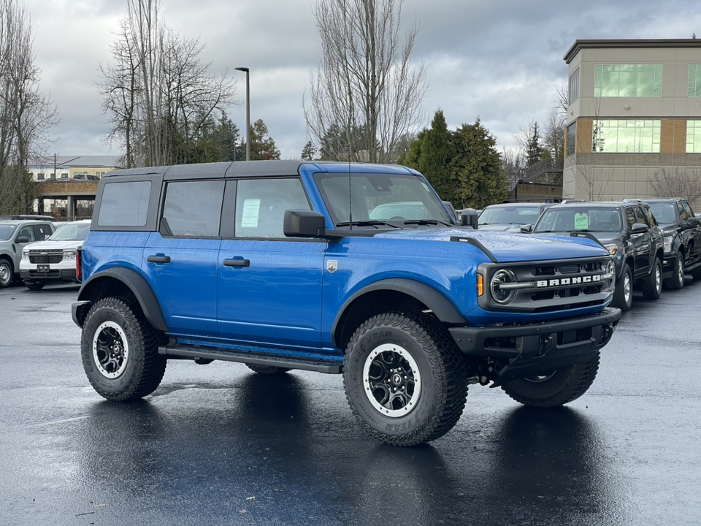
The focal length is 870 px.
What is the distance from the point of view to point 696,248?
21484 mm

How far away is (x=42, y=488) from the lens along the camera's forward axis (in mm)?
5223

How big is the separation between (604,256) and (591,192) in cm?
5267

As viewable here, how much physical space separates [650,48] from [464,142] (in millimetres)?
16179

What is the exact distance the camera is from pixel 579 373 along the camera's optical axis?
23.0ft

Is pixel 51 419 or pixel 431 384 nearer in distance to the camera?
pixel 431 384

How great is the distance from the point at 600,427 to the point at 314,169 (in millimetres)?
2980

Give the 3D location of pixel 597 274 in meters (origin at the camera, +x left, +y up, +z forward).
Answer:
(-1.84, -0.08, 6.48)

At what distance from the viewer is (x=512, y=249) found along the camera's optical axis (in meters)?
5.87

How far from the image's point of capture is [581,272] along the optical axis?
6.30 m

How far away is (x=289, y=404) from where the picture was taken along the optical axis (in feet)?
24.8

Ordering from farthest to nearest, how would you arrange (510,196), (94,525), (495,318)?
(510,196) > (495,318) > (94,525)

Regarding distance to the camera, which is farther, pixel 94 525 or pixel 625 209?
pixel 625 209

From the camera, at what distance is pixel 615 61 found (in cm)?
6262

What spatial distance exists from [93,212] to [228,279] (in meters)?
2.10

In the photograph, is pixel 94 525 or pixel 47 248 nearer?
pixel 94 525

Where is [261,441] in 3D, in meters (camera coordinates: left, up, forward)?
(0.64, -1.29, 6.29)

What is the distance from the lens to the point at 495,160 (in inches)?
2331

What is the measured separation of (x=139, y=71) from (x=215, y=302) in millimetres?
33004

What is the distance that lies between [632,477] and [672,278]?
14.6 meters

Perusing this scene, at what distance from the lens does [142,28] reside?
37469 mm

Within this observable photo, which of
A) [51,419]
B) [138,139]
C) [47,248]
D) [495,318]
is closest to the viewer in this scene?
[495,318]

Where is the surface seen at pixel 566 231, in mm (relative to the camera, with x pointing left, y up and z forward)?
(-3628, 522, 14594)
